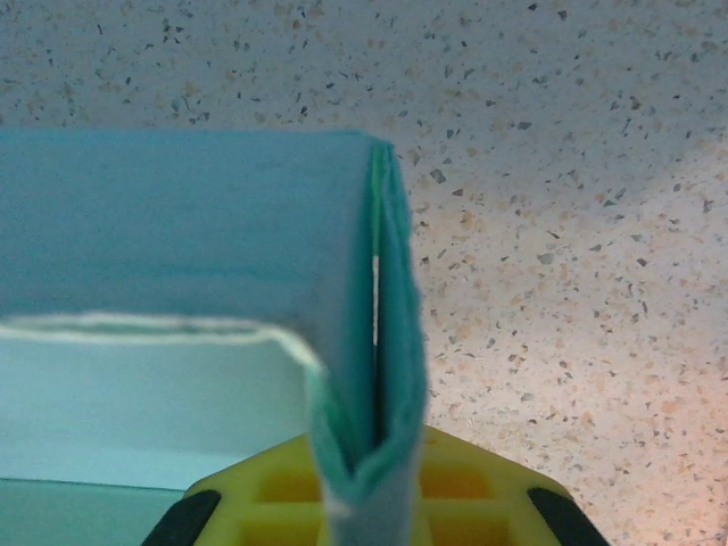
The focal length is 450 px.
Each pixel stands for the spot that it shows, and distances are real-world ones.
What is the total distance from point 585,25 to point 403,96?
2.11 inches

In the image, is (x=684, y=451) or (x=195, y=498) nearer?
(x=195, y=498)

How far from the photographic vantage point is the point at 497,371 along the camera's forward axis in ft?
0.451

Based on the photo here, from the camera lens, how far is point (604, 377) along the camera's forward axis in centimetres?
13.5

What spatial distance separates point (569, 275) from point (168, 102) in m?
0.133

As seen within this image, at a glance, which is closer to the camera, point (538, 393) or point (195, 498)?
point (195, 498)

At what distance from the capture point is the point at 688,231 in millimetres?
127

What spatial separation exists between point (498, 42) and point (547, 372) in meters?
0.098

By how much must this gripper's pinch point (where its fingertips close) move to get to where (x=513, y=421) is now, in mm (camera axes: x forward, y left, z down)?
(46, -45, 11)

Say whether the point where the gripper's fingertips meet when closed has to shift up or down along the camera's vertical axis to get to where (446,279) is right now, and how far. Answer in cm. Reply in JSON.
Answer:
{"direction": "up", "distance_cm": 3.4}

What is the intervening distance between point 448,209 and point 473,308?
0.031 metres

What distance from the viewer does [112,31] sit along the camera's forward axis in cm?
13.6

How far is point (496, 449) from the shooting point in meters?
0.141

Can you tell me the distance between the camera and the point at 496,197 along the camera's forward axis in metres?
0.131

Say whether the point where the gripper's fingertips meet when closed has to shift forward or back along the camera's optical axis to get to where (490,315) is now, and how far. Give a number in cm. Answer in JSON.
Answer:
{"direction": "forward", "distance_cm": 4.3}

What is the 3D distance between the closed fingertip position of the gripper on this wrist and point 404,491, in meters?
0.030

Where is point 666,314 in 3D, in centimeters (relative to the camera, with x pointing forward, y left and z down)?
(13.0, -8.9, 1.1)

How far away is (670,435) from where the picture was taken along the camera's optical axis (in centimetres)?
13.5

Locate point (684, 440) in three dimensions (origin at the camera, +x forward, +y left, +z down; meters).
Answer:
(0.134, -0.097, 0.050)

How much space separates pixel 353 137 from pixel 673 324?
110 mm

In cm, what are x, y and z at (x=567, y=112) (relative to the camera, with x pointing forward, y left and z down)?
(12.6, -5.8, -4.7)

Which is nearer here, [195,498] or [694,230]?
[195,498]

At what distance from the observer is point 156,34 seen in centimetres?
13.5

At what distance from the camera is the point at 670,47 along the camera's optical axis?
0.122 m

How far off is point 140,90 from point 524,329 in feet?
0.459
